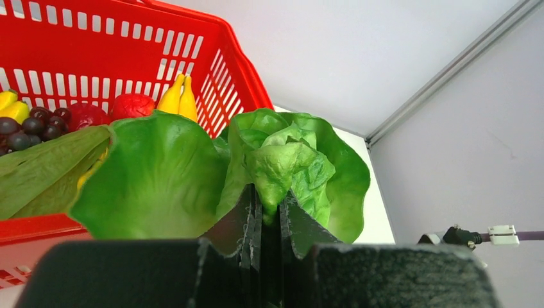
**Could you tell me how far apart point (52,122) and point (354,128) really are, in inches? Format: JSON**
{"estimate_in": 29.9}

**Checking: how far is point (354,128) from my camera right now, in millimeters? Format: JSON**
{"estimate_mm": 881}

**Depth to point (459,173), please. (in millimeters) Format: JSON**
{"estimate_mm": 647}

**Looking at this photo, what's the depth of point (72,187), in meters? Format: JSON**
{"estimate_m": 0.334}

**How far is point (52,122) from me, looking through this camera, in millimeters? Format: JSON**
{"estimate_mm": 354}

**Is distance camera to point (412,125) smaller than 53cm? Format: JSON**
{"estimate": false}

